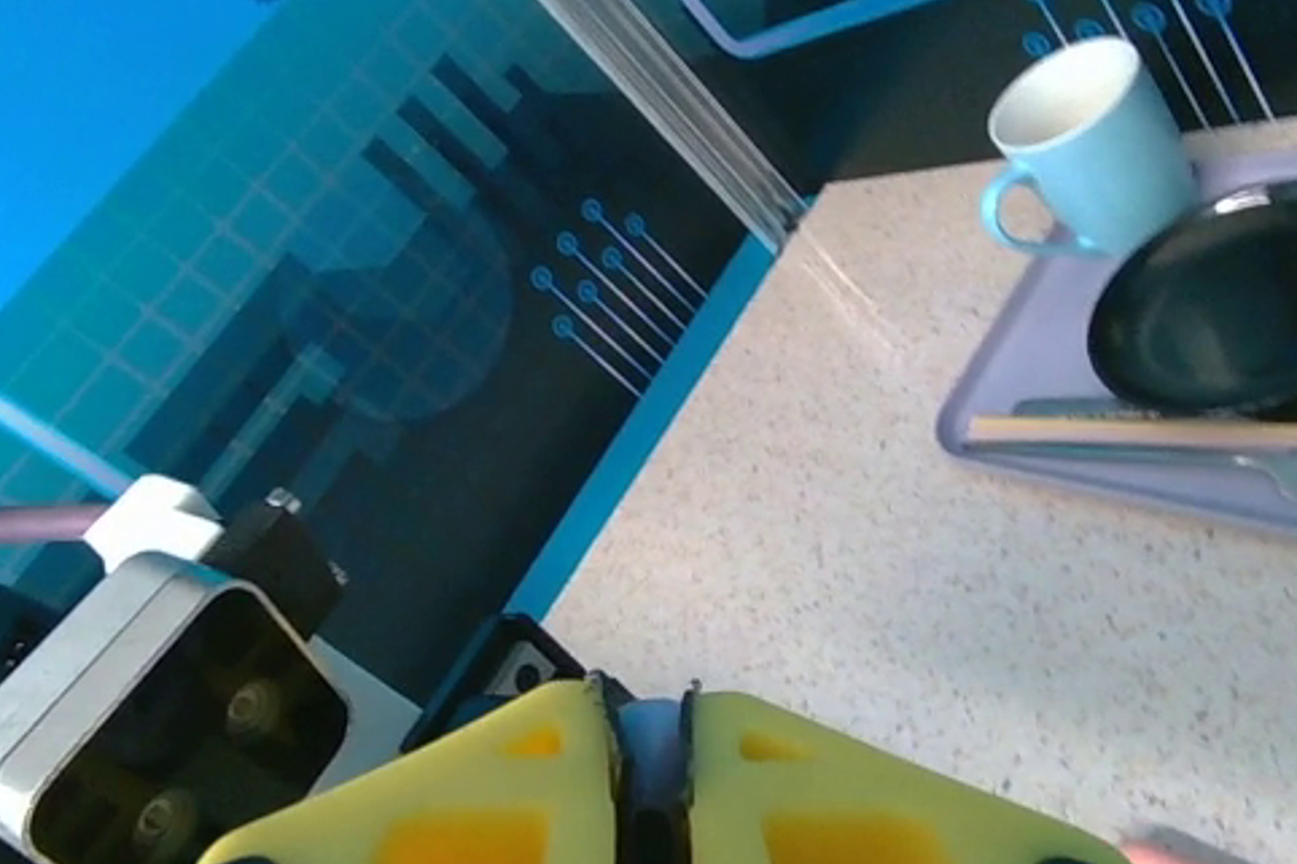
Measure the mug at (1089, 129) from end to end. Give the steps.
True size ≈ 11.7 cm
Opposite edges: (1089, 41), (1089, 254)
Size in the image = 254 - 41 = 213 px
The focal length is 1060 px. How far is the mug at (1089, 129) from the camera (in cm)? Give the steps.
Depth = focal length * true size / size in the image = 1060 * 11.7 / 213 = 58.2 cm
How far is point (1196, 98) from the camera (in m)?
0.62
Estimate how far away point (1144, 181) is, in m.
0.56
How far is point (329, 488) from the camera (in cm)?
76.4
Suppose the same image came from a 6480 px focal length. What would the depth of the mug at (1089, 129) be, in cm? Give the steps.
Depth = focal length * true size / size in the image = 6480 * 11.7 / 213 = 355.9 cm
